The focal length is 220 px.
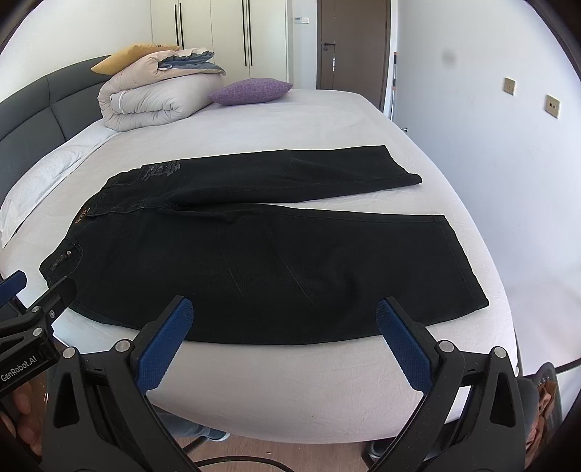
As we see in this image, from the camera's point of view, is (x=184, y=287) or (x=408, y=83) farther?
(x=408, y=83)

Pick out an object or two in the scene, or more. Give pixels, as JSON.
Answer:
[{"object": "white wall", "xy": [490, 163]}]

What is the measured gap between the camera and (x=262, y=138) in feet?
2.017

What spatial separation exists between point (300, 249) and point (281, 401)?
184mm

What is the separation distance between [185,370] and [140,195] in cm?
36.9

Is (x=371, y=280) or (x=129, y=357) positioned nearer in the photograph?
(x=129, y=357)

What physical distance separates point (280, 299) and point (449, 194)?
43.6cm

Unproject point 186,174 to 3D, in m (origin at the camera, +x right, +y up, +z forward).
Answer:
(-0.219, 0.140, 0.454)

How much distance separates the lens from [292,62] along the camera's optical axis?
80.37 inches

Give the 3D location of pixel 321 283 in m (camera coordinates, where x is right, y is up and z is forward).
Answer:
(0.040, -0.051, 0.257)

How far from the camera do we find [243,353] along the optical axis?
203mm

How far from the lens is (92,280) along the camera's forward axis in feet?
0.813

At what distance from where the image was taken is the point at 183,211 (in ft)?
1.125

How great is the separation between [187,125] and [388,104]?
9.089 ft

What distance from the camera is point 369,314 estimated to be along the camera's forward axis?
0.225 metres

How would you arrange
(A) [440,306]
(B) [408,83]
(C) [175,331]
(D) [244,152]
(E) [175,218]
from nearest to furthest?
(C) [175,331], (A) [440,306], (E) [175,218], (D) [244,152], (B) [408,83]

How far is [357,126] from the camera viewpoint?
69.3 centimetres

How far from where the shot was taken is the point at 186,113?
2.868 ft
